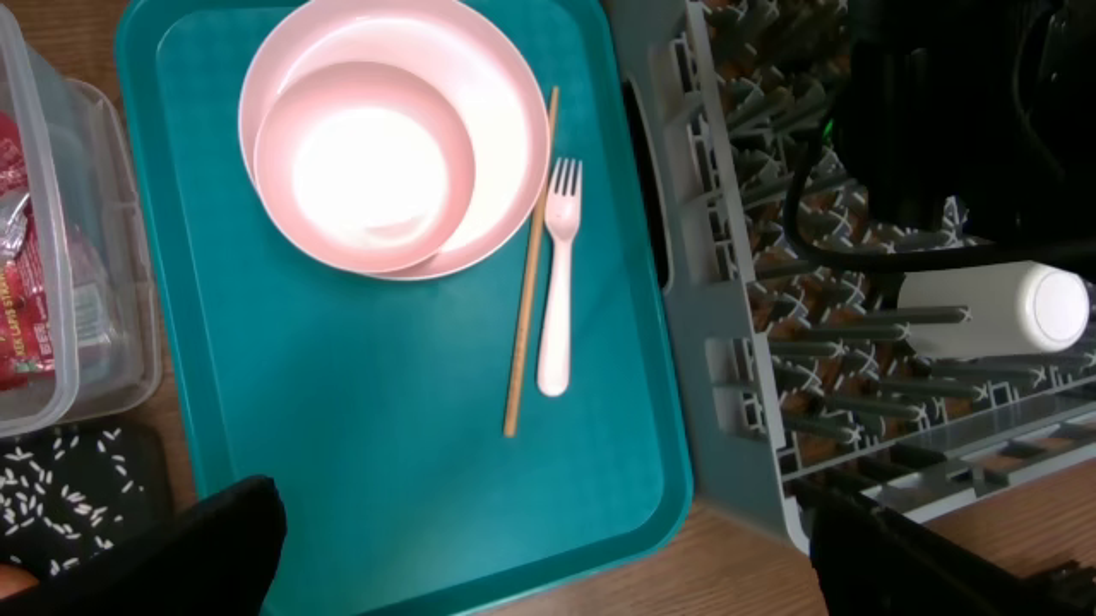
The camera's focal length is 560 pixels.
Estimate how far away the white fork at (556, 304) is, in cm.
38.3
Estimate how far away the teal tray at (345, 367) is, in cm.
34.6
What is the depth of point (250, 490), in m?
0.087
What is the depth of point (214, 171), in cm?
33.3
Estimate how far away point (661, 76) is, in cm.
33.8
